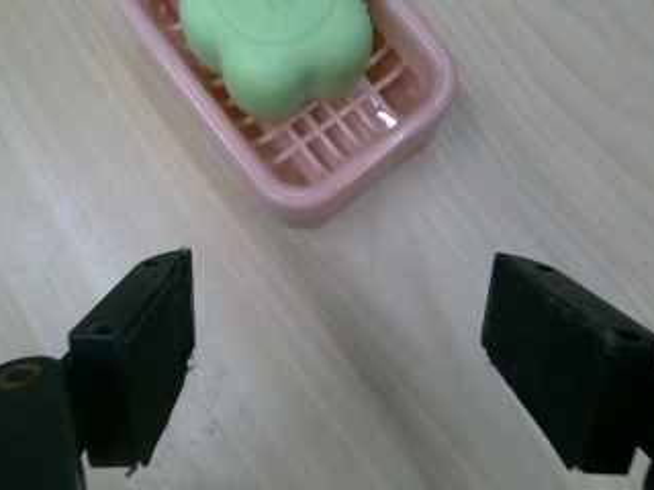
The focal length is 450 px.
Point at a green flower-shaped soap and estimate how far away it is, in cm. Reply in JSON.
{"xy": [285, 47], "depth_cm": 13.7}
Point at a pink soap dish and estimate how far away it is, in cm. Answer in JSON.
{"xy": [309, 158], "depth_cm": 16.9}
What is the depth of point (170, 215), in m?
0.186
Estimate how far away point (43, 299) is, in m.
0.184
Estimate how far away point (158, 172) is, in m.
0.188
